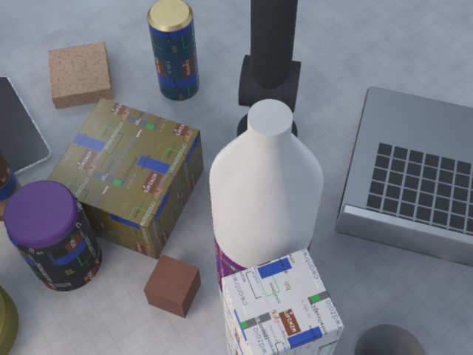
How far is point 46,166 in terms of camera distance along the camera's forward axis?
75.9 centimetres

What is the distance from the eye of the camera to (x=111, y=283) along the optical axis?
67.8 centimetres

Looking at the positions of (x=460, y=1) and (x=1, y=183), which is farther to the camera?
(x=460, y=1)

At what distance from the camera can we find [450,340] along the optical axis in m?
0.642

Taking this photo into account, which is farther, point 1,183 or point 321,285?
point 1,183

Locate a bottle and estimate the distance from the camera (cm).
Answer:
[263, 192], 43.6 cm

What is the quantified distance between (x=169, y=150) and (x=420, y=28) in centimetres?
43.2

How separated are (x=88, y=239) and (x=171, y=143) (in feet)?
0.453

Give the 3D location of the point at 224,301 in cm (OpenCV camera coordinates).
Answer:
(-1.0, 10.1, 50.3)

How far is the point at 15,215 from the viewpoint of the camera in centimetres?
58.4

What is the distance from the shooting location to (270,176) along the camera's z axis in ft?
1.408

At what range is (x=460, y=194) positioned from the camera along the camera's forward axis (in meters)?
0.719

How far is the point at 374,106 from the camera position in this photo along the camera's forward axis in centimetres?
78.8

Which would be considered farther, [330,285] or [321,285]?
[330,285]

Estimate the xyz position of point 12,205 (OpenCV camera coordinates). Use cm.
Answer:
(-21.5, 2.7, 59.0)

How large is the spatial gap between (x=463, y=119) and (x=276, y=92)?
278 mm

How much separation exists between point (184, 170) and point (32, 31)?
1339 mm

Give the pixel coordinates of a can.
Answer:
[174,49]

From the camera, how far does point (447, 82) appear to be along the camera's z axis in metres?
0.823
